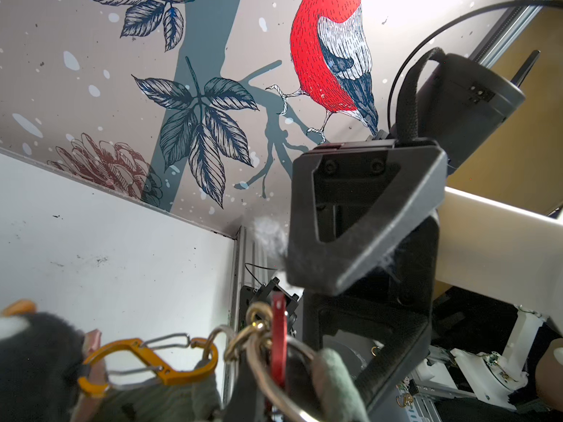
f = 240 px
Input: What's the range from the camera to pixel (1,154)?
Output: 20.9 in.
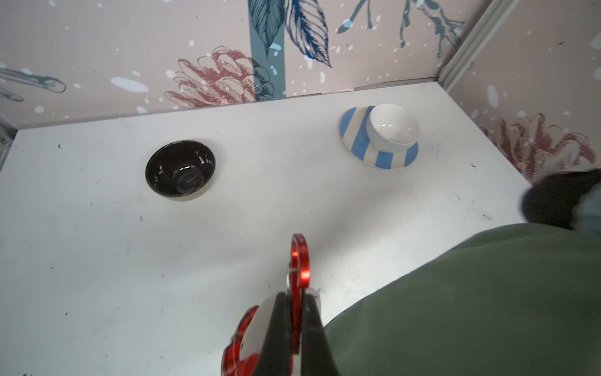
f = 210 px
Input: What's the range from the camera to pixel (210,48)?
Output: 18.9 in.
